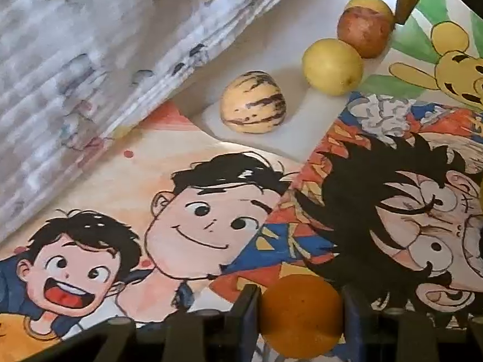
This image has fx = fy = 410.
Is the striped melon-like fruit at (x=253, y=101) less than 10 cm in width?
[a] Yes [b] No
[a] Yes
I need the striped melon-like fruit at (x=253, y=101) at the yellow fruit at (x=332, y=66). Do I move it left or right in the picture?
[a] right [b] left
[a] right
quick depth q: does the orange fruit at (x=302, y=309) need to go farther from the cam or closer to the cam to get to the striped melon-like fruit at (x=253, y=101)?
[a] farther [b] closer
[a] farther
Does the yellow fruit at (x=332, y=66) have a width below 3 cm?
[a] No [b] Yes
[a] No
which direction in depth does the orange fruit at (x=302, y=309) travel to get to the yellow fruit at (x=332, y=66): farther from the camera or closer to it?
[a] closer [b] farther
[b] farther
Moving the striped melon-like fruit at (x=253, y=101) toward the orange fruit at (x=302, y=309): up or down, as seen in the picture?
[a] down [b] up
[a] down
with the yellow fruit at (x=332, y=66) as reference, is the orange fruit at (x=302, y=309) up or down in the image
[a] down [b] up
[a] down
